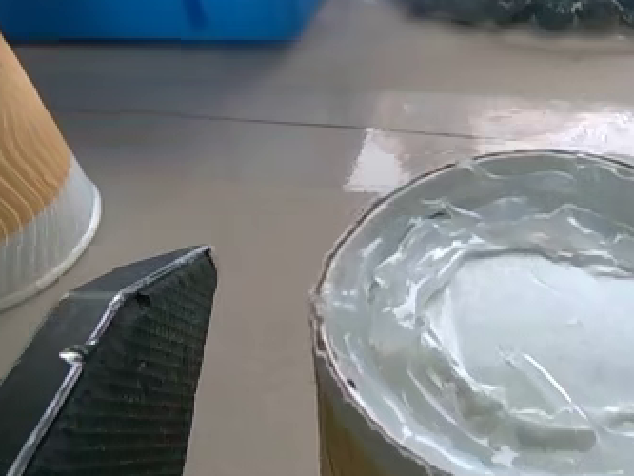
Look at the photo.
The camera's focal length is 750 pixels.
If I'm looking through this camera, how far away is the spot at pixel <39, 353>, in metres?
0.072 metres

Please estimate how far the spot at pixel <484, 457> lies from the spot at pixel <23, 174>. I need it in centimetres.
17.5 centimetres

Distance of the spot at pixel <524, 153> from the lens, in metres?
0.091 metres

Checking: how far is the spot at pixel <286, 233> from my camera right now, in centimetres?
22.7 centimetres

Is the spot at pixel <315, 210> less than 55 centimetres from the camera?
Yep

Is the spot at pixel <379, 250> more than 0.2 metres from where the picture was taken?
Nope

